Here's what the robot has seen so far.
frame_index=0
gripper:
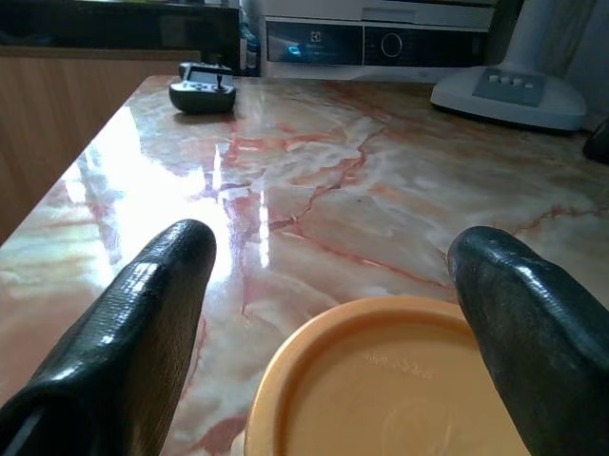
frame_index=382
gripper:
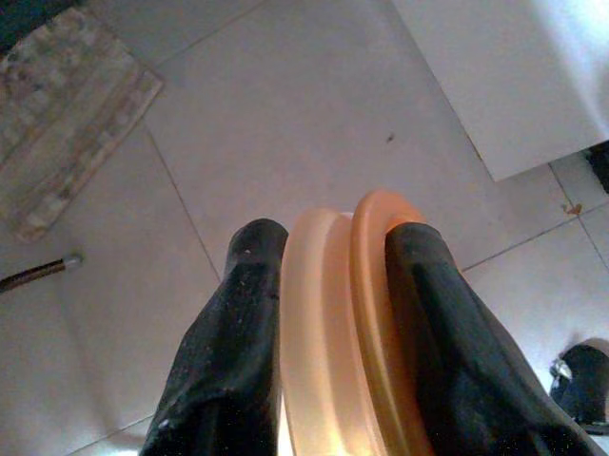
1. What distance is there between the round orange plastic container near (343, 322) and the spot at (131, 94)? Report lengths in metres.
0.788
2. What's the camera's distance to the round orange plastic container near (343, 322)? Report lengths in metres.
0.073
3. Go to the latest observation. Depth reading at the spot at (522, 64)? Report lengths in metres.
0.389
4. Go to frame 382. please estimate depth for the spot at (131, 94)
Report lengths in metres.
0.732
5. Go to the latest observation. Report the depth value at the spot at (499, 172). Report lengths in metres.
0.589
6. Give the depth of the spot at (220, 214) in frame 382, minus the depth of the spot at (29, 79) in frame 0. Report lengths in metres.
-0.175
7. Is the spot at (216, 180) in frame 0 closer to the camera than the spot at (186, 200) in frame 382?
yes
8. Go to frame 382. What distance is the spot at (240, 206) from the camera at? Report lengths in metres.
0.696
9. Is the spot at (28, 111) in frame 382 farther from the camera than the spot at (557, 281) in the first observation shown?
yes
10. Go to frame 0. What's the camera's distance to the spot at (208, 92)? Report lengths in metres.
0.550
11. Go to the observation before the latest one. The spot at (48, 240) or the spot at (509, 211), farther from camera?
spot at (509, 211)
